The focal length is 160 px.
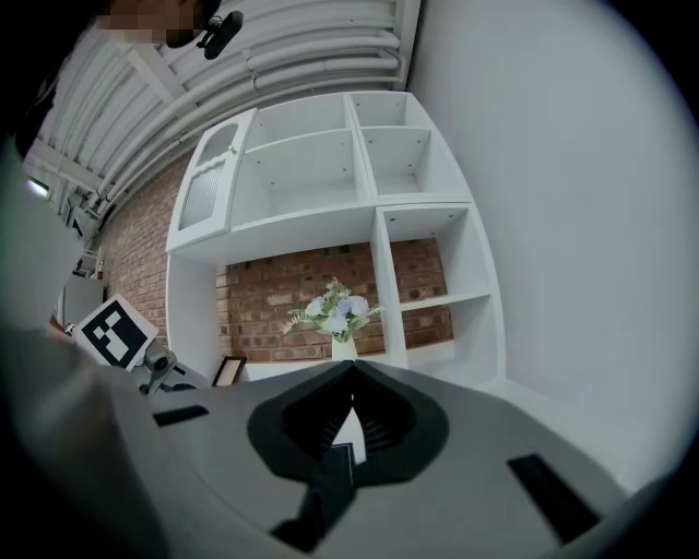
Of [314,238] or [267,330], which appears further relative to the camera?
[267,330]

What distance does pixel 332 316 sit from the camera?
0.384m

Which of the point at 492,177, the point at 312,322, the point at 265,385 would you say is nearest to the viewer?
the point at 265,385

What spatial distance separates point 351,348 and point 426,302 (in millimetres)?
223

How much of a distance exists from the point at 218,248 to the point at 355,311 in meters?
0.488

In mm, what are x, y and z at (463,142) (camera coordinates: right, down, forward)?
(539, -675, 577)

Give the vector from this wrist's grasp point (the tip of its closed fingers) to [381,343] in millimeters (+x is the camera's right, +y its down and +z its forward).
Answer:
(118, 196, 513)

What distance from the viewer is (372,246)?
0.523m

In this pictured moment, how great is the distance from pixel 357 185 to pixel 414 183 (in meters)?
0.286

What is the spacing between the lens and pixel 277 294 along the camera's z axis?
657mm

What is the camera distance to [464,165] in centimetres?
62.5

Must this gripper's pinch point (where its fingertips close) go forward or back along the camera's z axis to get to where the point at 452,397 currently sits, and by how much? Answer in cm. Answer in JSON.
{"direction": "back", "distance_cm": 5.2}

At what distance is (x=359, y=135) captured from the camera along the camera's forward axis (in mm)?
422

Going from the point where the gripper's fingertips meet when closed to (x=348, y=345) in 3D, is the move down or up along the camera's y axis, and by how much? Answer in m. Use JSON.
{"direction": "down", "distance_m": 0.119}

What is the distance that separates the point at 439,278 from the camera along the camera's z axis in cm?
64.3

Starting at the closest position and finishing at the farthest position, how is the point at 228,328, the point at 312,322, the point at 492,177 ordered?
the point at 312,322 < the point at 492,177 < the point at 228,328

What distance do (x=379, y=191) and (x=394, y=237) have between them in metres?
0.243

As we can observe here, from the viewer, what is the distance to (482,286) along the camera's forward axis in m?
0.373

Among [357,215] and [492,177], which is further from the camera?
[492,177]

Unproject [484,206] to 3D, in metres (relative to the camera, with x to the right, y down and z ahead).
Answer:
(0.581, -0.325, 0.585)

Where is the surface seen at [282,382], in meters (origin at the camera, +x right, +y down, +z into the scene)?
(-0.035, 0.050, 0.069)

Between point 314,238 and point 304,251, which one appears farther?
point 304,251

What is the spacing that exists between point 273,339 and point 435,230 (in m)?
0.749

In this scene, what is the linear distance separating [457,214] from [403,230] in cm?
16.8

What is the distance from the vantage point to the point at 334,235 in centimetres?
52.3

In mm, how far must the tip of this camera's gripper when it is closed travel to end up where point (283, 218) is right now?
386

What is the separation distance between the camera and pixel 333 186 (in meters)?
0.646
